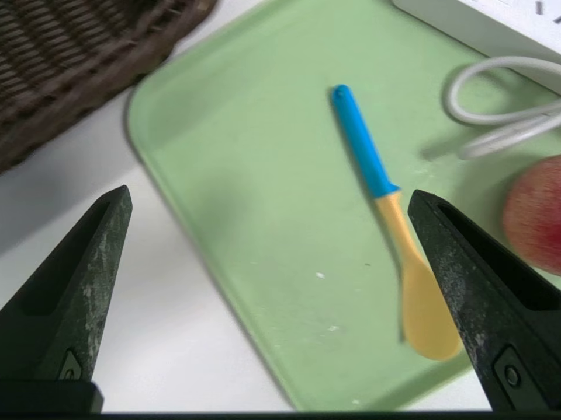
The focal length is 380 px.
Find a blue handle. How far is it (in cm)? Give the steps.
Pixel: (382, 187)
Edges: (334, 88), (386, 194)
Size in pixels = √((386 − 334)² + (194 − 88)²) = 118 px
True size ≈ 7.6 cm
Distance = focal length × true size ÷ size in pixels = 380 × 7.6 ÷ 118 = 24.5 cm
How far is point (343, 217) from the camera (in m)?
0.248
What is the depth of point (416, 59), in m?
0.246
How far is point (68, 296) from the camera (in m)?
0.078
